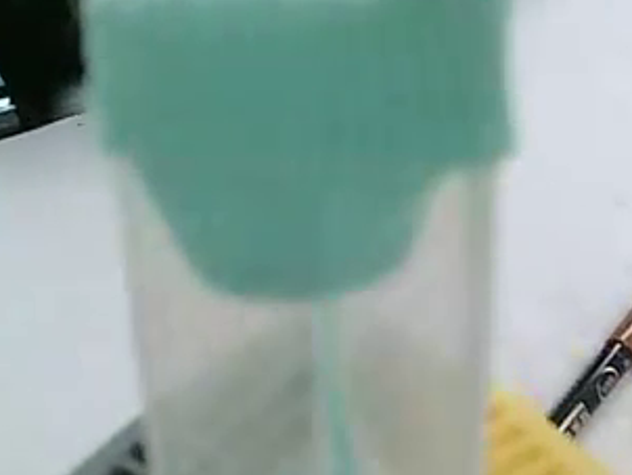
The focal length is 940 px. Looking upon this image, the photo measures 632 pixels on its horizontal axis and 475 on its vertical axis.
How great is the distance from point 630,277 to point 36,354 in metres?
0.237

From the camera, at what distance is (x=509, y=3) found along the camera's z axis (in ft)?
1.654

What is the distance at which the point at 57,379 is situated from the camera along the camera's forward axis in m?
0.383

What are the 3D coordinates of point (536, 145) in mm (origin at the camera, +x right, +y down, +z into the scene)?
(98, -41, 412)

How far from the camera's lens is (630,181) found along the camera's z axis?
0.380 meters

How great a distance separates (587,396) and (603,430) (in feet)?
0.040

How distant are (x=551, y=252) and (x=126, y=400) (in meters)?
0.170

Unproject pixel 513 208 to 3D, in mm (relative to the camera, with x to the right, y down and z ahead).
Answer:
(81, -12, 385)

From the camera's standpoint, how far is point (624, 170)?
38.5 centimetres

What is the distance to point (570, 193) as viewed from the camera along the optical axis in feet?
1.255

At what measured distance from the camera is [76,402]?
1.217 ft

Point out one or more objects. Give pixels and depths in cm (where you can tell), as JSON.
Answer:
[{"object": "pouch", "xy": [304, 285]}, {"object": "brown marker", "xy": [630, 346], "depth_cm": 30.2}]

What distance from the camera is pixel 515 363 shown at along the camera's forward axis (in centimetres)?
32.8

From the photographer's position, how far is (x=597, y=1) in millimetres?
484
